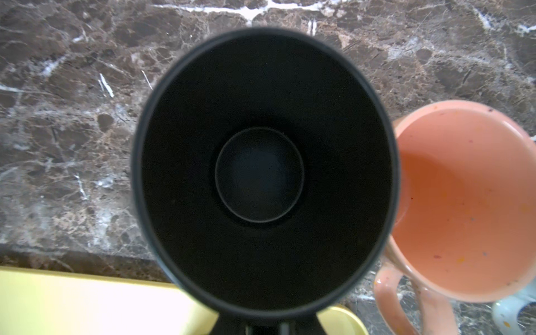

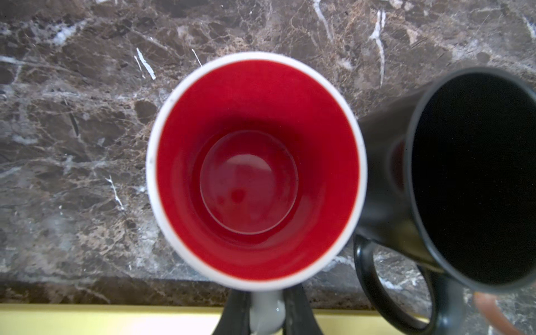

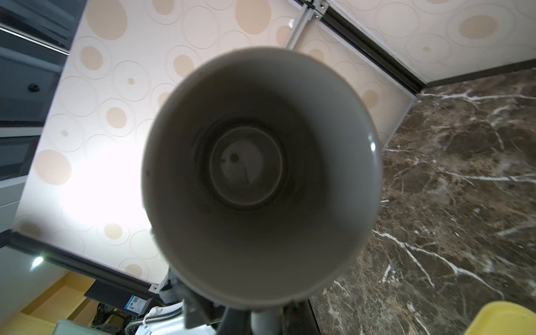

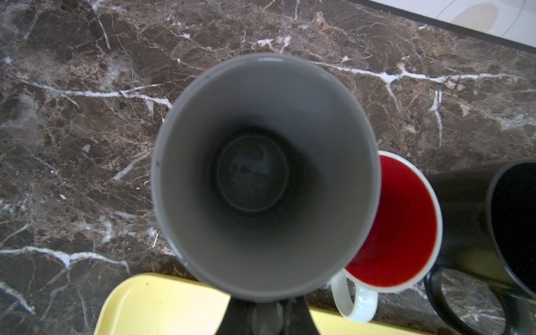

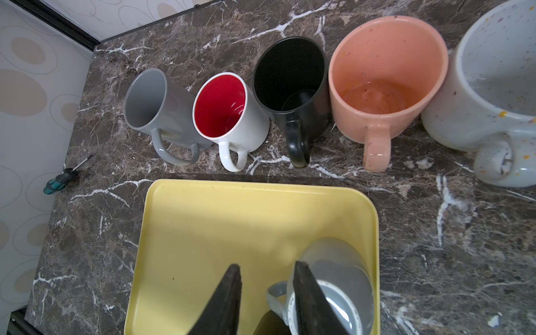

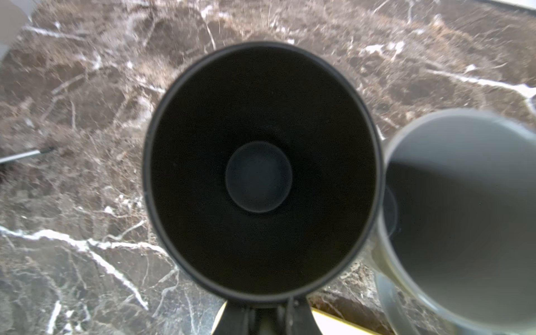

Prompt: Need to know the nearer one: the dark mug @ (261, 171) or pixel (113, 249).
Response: the dark mug @ (261, 171)

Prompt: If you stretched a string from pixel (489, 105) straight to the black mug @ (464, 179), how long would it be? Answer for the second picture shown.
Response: 4.3 cm

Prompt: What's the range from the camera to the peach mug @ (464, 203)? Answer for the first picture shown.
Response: 12.5 cm

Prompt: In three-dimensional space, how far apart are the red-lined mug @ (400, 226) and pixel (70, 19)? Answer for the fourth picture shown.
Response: 41.1 cm

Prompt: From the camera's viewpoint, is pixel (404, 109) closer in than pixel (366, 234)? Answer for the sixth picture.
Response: no

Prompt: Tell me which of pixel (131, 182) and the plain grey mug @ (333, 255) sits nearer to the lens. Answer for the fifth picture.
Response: the plain grey mug @ (333, 255)

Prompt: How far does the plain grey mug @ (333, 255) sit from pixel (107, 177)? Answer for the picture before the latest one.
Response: 50.1 cm

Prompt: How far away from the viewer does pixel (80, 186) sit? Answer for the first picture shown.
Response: 17.8 cm

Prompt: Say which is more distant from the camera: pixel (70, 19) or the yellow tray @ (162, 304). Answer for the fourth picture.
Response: pixel (70, 19)

